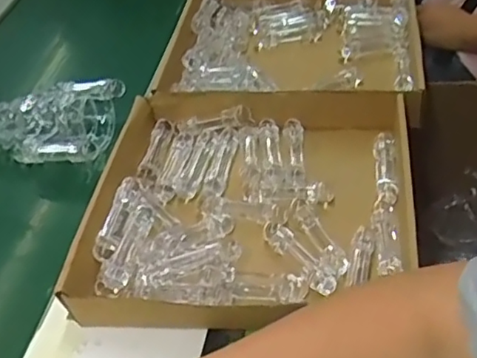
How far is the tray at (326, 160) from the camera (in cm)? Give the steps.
Edge pixels: (66, 257), (418, 255)
Physical span ≈ 35.9 cm
Span in the image = √((418 - 66)² + (257 - 255)²) = 352 px
Focal length ≈ 580 px
Depth = focal length × physical span / span in the image = 580 × 35.9 / 352 = 59.2 cm
